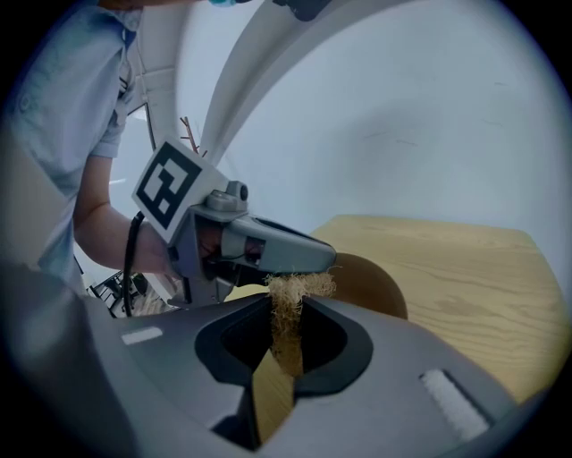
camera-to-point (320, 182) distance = 469 millimetres
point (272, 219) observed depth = 859 millimetres
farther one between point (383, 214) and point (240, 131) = point (240, 131)
